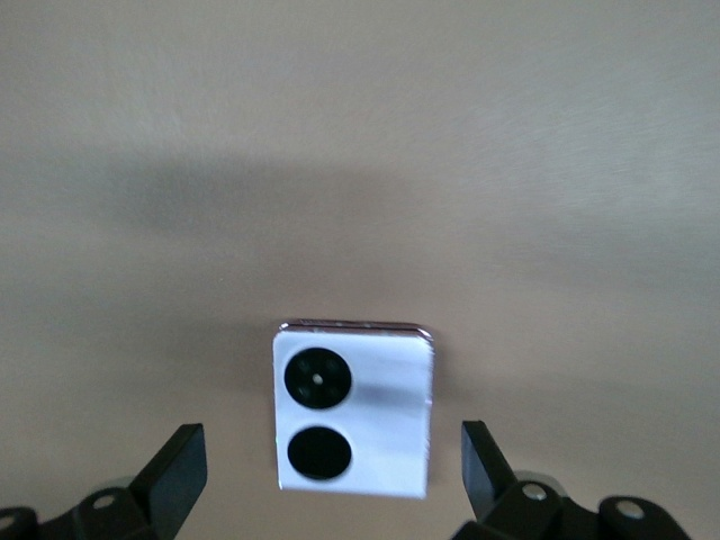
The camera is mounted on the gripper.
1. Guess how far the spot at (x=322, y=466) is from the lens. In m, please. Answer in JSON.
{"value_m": 0.213}
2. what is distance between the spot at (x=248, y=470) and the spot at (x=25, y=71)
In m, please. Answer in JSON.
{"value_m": 0.224}
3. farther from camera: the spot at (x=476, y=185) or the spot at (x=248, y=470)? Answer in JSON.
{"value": "spot at (x=248, y=470)"}
